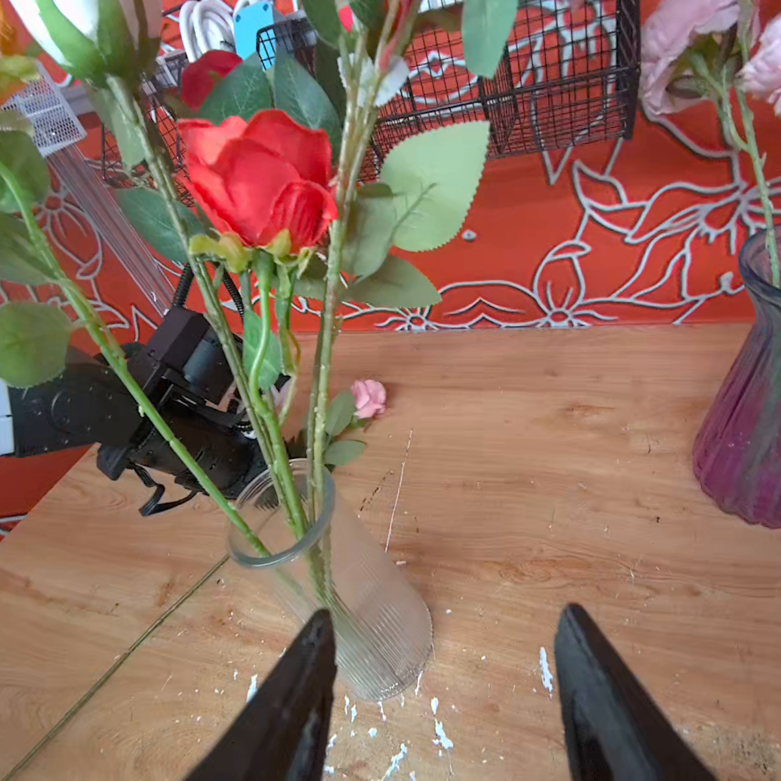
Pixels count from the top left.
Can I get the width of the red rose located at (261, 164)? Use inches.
Approximately 2.2 inches
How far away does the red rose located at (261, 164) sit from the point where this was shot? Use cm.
Approximately 17.4 centimeters
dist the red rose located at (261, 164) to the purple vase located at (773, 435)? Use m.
Approximately 0.374 meters
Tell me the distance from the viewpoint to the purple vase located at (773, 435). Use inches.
Approximately 12.9 inches
